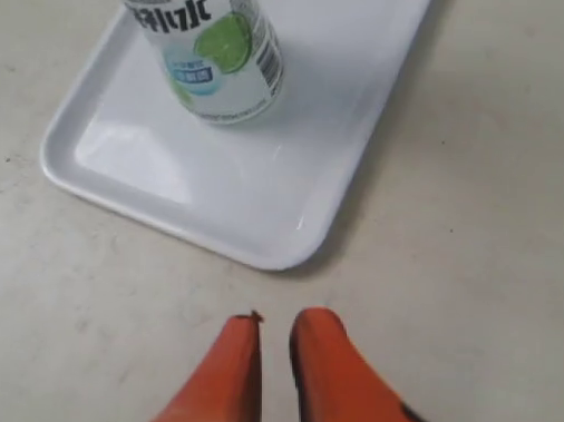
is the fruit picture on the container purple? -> no, it's green
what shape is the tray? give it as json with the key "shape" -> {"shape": "rectangle with rounded corners"}
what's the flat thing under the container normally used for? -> holding or carrying things
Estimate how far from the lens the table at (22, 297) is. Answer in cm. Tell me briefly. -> It's about 33.6 cm away.
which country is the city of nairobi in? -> nairobi is in kenya.
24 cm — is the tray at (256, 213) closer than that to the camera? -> no
